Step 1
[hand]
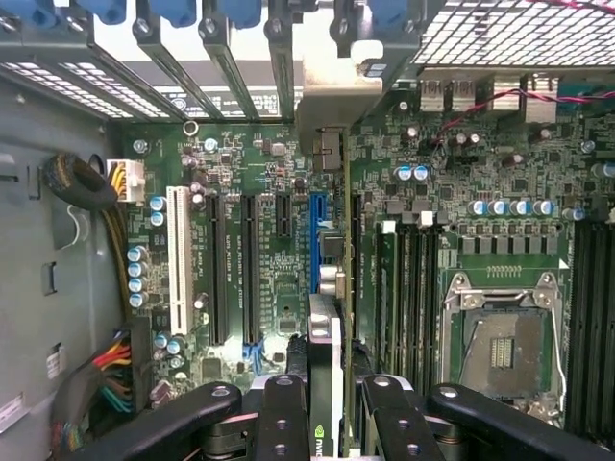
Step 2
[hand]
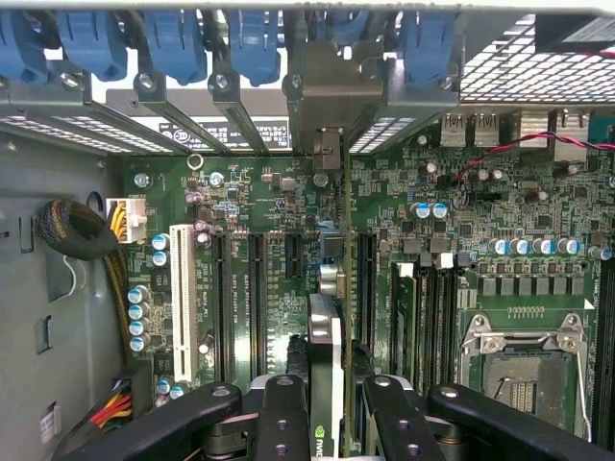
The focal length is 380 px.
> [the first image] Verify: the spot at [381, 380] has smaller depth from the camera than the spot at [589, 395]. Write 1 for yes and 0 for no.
1
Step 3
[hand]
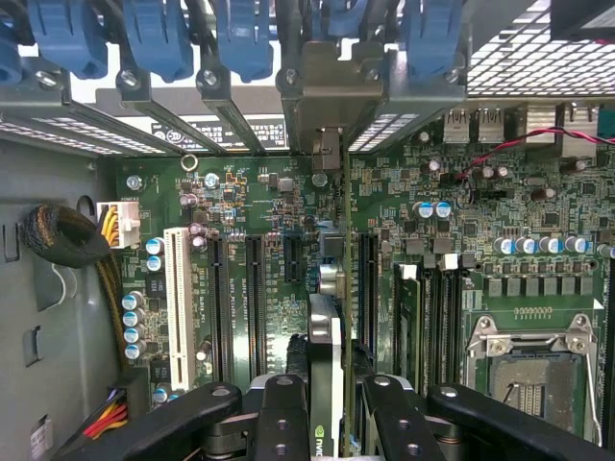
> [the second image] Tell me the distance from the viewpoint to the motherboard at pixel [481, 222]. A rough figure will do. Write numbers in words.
two hundred sixteen millimetres
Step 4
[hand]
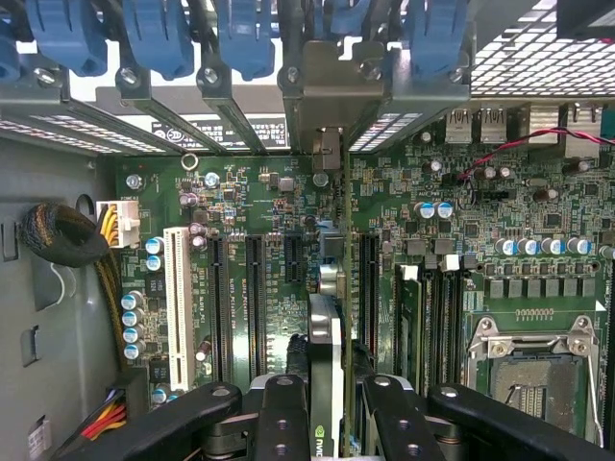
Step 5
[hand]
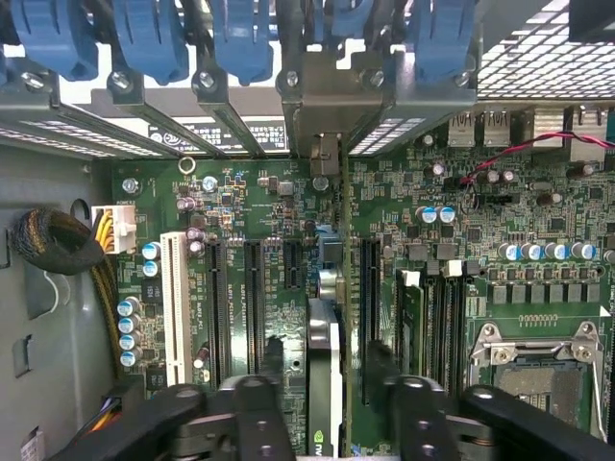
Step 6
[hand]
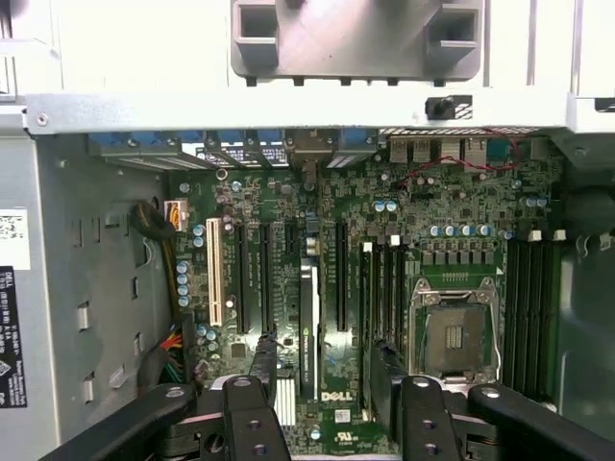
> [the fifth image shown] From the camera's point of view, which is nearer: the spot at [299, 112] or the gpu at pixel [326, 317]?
the spot at [299, 112]
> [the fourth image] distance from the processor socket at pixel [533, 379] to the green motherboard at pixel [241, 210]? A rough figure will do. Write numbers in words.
one hundred ninety-one millimetres
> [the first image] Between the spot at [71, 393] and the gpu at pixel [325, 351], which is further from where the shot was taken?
the spot at [71, 393]
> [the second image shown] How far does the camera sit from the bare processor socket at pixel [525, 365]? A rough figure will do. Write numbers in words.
two hundred twenty-one millimetres
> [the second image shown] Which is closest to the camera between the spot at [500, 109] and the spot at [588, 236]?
the spot at [500, 109]
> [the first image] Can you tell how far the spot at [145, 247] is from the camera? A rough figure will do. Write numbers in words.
two hundred twenty-seven millimetres
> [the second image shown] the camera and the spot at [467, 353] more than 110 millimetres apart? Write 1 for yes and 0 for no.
1
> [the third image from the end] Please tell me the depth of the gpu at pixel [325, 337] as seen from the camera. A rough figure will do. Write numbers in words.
one hundred thirty-two millimetres
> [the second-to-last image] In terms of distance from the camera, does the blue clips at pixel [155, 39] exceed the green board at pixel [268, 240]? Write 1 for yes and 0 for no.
0
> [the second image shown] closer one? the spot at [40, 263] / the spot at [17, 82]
the spot at [17, 82]
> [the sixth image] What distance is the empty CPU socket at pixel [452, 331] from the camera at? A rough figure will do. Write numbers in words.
three hundred eighteen millimetres
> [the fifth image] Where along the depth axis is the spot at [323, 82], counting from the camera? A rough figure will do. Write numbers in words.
eighty-nine millimetres
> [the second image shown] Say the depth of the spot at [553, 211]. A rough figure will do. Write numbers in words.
two hundred sixteen millimetres
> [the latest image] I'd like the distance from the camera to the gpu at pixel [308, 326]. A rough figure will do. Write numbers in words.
two hundred forty-five millimetres
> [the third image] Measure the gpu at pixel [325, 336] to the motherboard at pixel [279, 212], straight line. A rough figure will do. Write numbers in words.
eighty-nine millimetres
